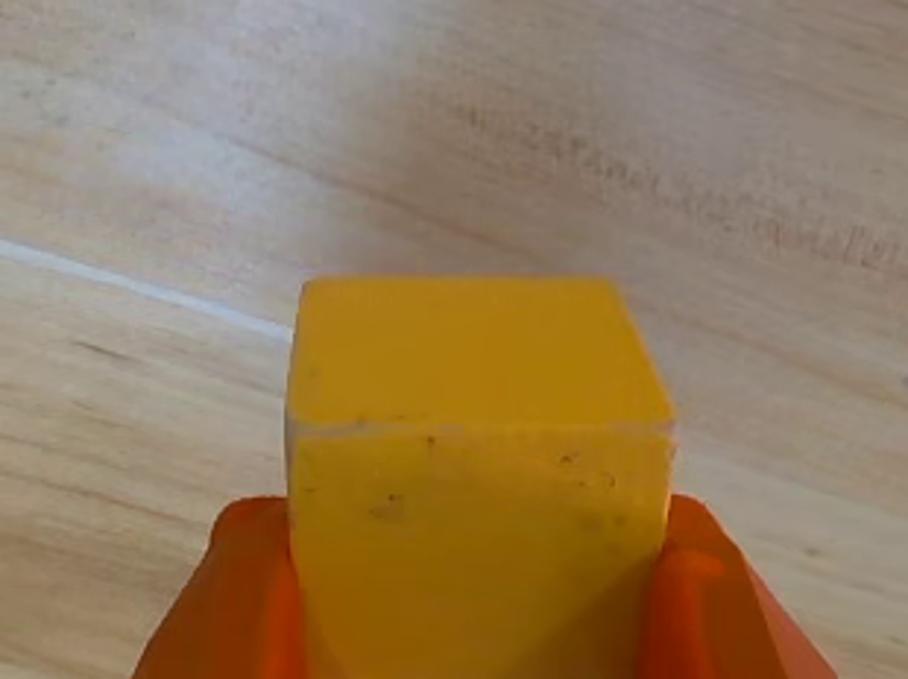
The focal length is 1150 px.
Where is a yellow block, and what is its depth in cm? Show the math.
Position in the image: (478, 419)
Endpoints: (291, 501), (666, 501)
Span in pixels = 666 - 291 = 375 px
Actual span ~ 4.1 cm
Distance from the camera = focal length * actual span / span in pixels = 1150 * 4.1 / 375 = 12.6 cm
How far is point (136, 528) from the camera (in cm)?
22.4
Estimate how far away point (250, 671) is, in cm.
11.1
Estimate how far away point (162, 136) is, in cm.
18.7
